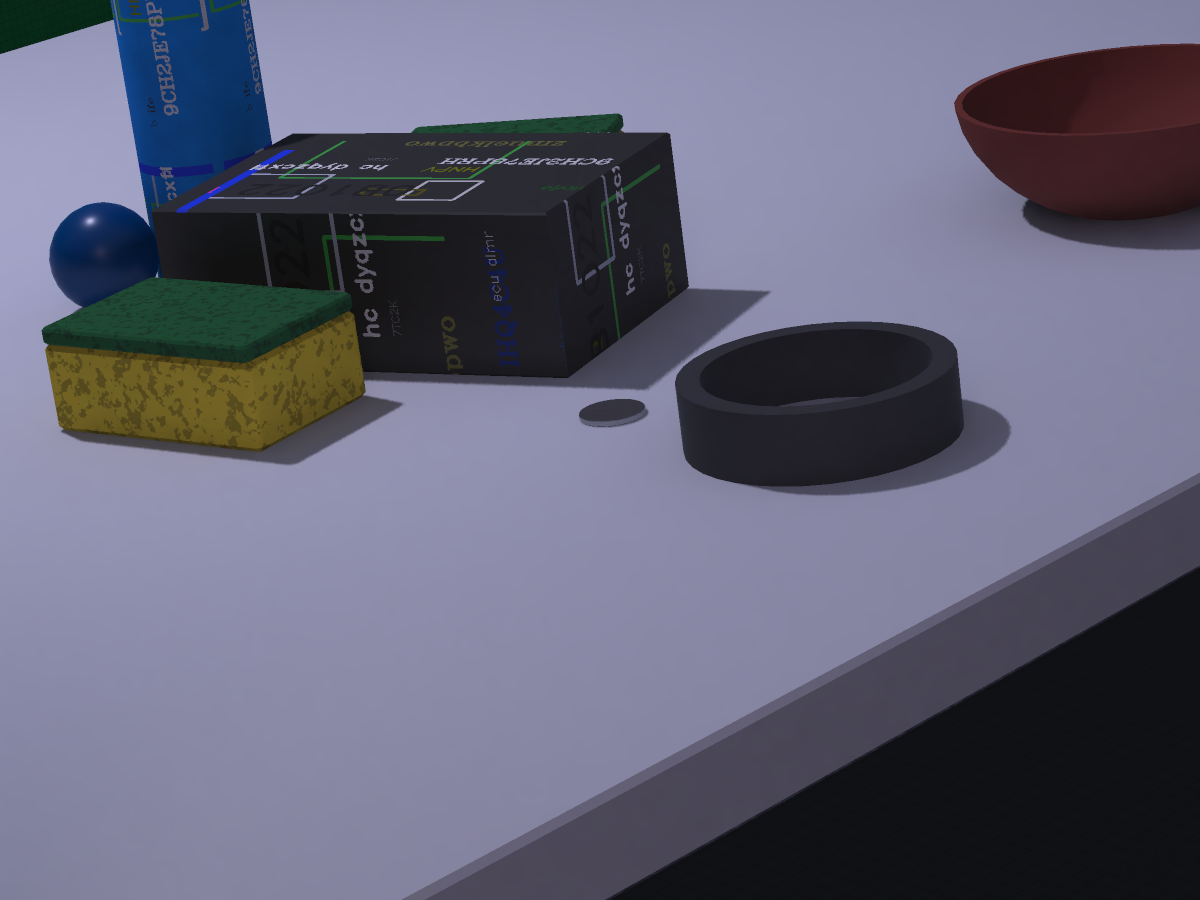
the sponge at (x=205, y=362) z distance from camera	1.23 meters
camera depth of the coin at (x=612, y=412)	1.22 meters
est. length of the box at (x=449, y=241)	0.19 meters
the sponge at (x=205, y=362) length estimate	0.11 meters
